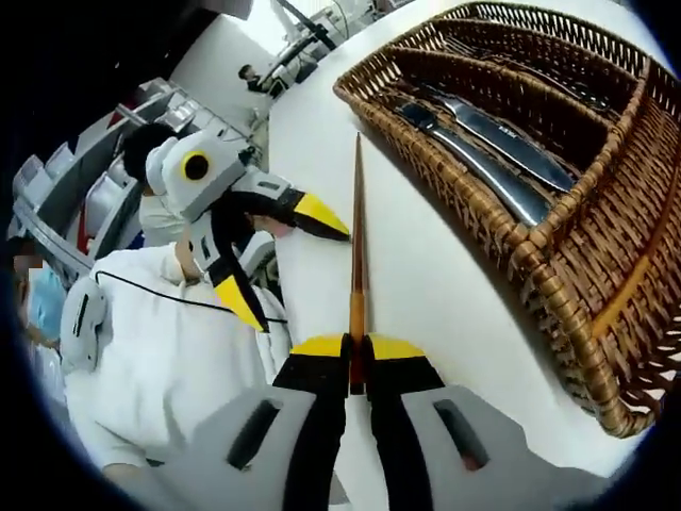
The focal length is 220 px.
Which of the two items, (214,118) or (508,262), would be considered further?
(214,118)

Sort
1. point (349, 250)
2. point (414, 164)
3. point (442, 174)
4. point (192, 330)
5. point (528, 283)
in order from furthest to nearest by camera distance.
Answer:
point (192, 330) > point (349, 250) > point (414, 164) > point (442, 174) > point (528, 283)

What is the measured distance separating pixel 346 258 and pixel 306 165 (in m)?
0.16

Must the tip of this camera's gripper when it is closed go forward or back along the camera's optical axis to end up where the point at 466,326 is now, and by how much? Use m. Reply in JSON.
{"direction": "back", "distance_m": 0.028}

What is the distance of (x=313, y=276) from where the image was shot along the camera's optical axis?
185 millimetres

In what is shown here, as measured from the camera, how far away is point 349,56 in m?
0.42

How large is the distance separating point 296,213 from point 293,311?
3.30 inches

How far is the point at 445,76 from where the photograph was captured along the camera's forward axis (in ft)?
0.49

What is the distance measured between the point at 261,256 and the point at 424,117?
0.42m

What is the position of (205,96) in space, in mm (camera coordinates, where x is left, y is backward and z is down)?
(2487, -2630, -2372)

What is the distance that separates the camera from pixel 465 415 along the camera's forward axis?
0.144ft

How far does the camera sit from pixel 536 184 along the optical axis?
0.09m

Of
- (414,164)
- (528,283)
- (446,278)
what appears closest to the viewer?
(528,283)

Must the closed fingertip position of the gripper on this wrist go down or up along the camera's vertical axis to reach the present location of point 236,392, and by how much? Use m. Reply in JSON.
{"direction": "down", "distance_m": 0.133}

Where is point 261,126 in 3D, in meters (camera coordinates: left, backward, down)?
(1.470, -3.067, -1.768)

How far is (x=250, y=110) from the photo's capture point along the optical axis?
9.679 feet

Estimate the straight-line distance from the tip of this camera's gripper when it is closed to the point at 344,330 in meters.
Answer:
0.03

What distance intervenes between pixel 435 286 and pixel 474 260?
0.03 metres

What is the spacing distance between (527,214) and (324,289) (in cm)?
14.8

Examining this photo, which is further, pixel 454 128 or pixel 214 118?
pixel 214 118

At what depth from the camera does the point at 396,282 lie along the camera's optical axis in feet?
0.45

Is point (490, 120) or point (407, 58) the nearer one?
point (490, 120)

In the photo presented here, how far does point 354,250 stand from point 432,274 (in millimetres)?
54

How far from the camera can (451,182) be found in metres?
0.08

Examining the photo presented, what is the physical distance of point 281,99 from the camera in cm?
63.8

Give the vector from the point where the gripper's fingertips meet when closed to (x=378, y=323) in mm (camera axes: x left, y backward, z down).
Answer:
(-4, -5, -2)

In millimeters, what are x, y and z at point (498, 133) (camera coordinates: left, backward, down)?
(-95, -115, -68)
